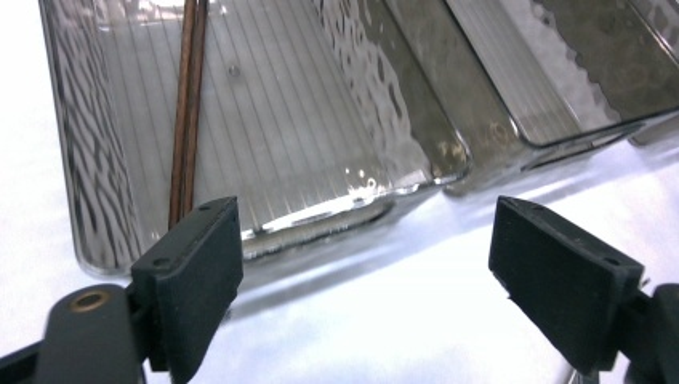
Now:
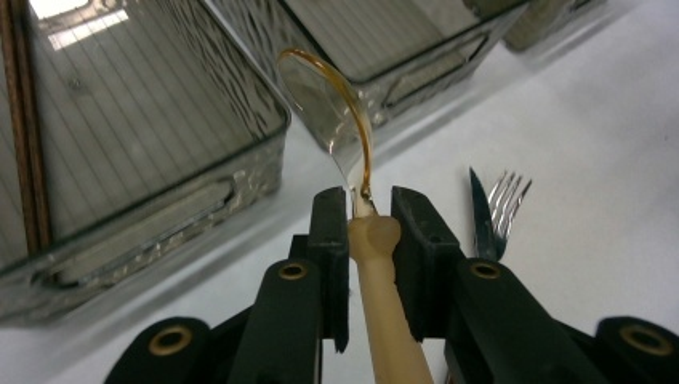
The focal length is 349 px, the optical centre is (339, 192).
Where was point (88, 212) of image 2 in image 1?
[224, 193]
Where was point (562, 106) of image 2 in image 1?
[676, 210]
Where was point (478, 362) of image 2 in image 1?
on the gripper
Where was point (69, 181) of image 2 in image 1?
[213, 160]
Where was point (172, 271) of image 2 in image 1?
[288, 273]
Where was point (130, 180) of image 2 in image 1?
[266, 174]
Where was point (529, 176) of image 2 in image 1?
hidden
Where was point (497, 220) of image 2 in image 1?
hidden
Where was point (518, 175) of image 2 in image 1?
hidden
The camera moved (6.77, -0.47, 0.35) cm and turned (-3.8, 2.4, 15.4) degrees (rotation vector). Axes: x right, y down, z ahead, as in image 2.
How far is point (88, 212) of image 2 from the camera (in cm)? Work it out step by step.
Match in image 1: (224, 193)
Lens distortion: small
Without the rotation = (224, 193) rotated by (3.8, -2.4, -15.4) degrees = (209, 203)
Shift in x = 209 - 88 = 121 px
Pixels from centre = 209 - 339 = -130 px
Depth = (focal length * move right - pixels from centre * move ahead) / shift = (349 * 6.77 - (-130) * 0.35) / 121 = (2362.73 - (-45.5)) / 121 = 2408.23 / 121 = 19.9 cm
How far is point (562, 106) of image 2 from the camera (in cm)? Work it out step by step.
Match in image 1: (676, 210)
Lens distortion: small
Without the rotation = (676, 210) rotated by (3.8, -2.4, -15.4) degrees = (641, 101)
Shift in x = 641 - 562 = 79 px
Pixels from centre = 641 - 339 = 302 px
Depth = (focal length * move right - pixels from centre * move ahead) / shift = (349 * 6.77 - 302 * 0.35) / 79 = (2362.73 - 105.7) / 79 = 2257.03 / 79 = 28.6 cm
